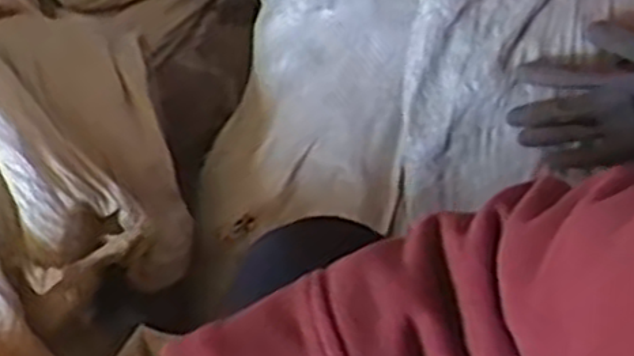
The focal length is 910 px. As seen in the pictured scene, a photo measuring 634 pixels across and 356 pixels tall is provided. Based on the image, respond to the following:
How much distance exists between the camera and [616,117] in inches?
31.27

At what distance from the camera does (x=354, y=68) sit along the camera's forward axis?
902 mm

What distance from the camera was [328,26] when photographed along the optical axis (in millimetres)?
919

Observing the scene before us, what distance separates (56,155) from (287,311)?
466 millimetres

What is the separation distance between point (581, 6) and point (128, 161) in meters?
0.48

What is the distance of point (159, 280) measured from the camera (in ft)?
2.96

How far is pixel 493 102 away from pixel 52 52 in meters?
0.49

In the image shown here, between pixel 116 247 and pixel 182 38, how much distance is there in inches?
19.92

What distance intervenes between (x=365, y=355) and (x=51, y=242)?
18.85 inches

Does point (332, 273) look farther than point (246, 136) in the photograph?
No

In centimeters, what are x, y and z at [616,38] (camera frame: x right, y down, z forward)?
(26.4, -12.3, 80.3)

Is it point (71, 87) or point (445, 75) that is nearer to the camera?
point (445, 75)

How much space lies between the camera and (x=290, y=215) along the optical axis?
3.048 ft

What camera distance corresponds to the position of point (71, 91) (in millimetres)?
969

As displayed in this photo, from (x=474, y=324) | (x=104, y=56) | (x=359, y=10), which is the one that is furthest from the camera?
(x=104, y=56)

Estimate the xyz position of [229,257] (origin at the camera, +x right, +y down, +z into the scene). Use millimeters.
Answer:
(-92, 84, 950)

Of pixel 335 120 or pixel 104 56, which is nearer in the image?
pixel 335 120

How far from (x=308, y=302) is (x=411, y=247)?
0.203 feet

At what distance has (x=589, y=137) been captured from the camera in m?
0.82

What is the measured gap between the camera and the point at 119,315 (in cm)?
108.5

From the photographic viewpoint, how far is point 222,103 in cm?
118.2

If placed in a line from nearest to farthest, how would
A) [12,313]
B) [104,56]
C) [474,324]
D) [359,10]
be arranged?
[474,324], [12,313], [359,10], [104,56]

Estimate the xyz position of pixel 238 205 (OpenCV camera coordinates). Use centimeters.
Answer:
(-8.5, 3.0, 98.1)
